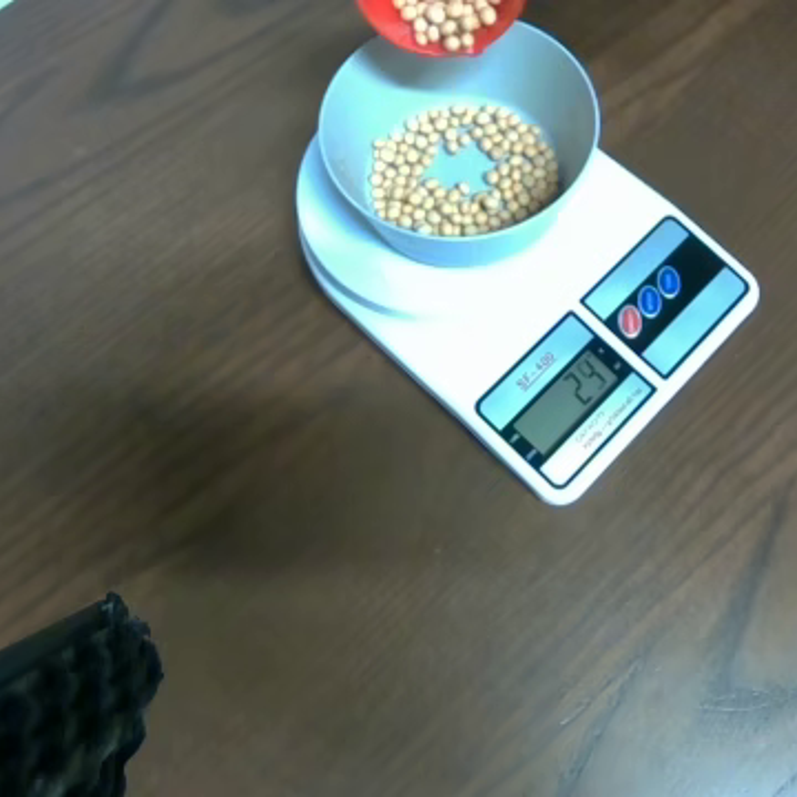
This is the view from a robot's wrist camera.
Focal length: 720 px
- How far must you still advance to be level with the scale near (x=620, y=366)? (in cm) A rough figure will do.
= 24
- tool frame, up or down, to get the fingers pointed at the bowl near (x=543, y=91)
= up
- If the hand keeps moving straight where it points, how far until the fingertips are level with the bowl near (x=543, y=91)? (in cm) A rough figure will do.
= 30
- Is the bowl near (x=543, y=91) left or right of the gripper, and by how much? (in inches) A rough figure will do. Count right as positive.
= 1
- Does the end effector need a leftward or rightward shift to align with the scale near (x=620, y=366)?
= right
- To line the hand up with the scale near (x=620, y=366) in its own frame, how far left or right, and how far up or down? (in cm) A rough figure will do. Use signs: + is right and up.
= 6, -6
